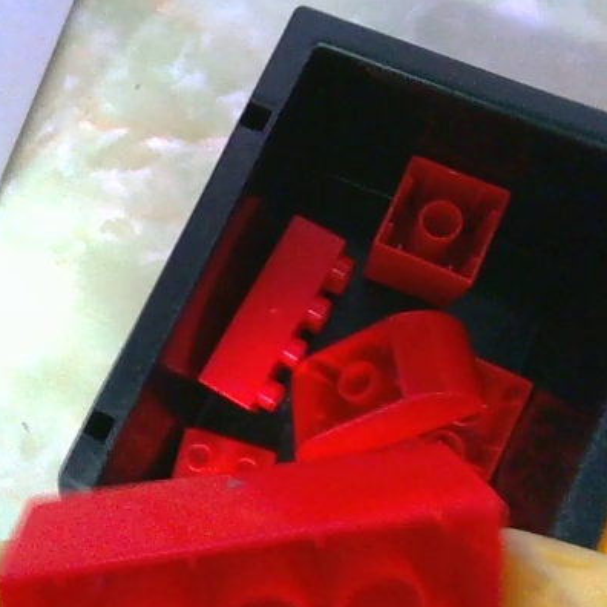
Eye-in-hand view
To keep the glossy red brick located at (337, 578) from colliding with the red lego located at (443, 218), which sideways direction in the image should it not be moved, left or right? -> right
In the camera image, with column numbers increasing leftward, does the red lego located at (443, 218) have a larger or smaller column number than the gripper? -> smaller
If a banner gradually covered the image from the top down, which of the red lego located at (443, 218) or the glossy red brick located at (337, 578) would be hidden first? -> the red lego
